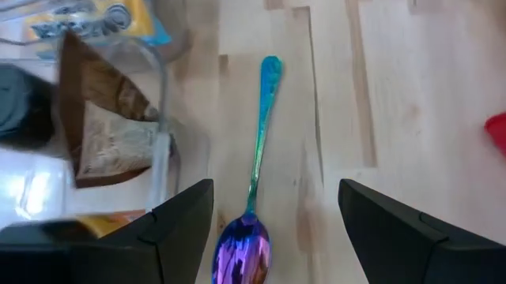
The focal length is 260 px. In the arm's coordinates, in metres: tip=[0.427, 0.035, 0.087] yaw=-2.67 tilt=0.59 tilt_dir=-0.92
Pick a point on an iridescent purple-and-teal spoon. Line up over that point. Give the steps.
Iridescent purple-and-teal spoon: pixel (254, 181)
Spot straight below the gripper: (283, 196)
Offset right in the image: about -0.023 m
Offset up in the image: about 0.012 m
Image right, in the arm's axes = (cos(yaw), sin(yaw)) = (cos(-2.67), sin(-2.67)) = (-0.891, -0.454)
Image up, in the arm's axes = (-sin(yaw), cos(yaw)) = (0.454, -0.891)
Move = offset right * image right + offset up * image up = -0.023 * (-0.891, -0.454) + 0.012 * (0.454, -0.891) = (0.026, 0.000) m
New position = tip + move = (0.427, 0.035) + (0.026, 0.000) = (0.453, 0.035) m
Length of the move = sqrt(0.026^2 + 0.000^2) = 0.026 m
Already lined up (within 0.02 m)? 0.026 >= 0.02, so no
